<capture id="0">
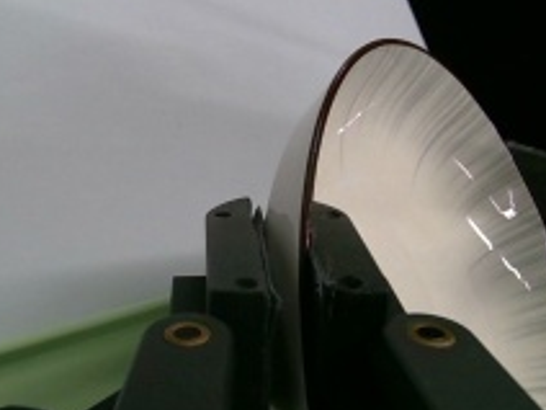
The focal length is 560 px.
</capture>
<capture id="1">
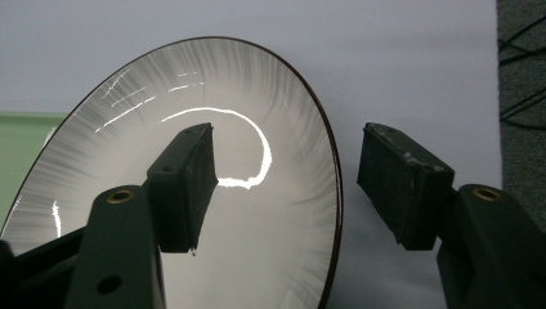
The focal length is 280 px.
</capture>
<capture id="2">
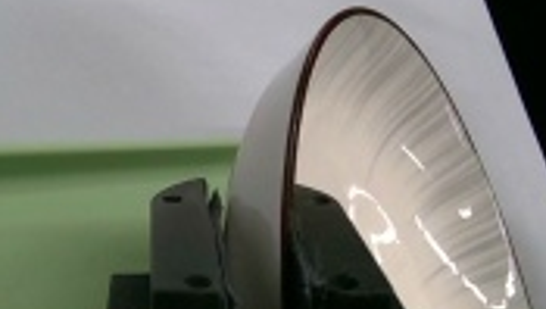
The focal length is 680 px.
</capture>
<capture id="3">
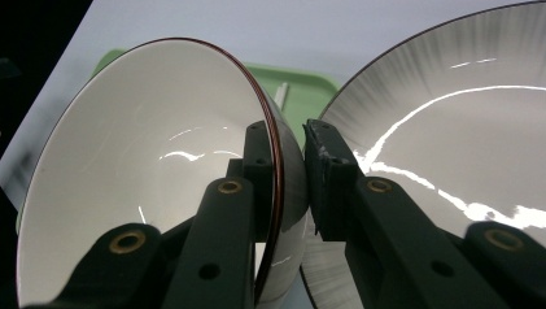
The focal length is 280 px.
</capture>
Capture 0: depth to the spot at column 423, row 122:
7.4 in
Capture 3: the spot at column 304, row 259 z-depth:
5.4 in
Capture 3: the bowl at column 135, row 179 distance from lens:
7.2 in
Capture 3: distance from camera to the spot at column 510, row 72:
5.5 in
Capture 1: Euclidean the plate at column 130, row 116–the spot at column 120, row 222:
5.2 in
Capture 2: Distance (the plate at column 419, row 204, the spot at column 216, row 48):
4.1 in
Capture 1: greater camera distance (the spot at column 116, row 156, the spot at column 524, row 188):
the spot at column 524, row 188
